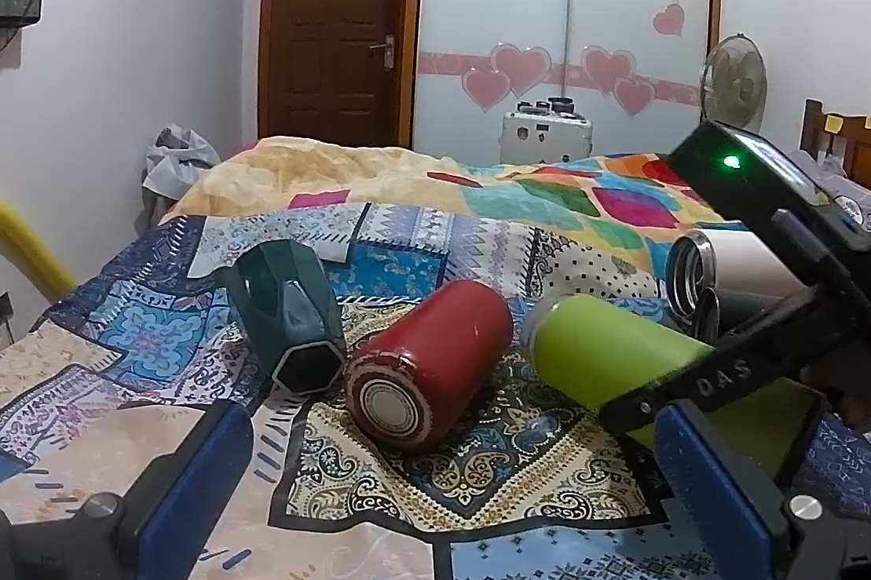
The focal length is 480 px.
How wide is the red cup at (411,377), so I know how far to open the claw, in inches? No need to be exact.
2 inches
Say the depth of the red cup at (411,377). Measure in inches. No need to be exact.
8 inches
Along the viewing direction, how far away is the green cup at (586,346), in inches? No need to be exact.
10 inches
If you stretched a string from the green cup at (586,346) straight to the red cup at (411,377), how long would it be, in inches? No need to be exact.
4 inches
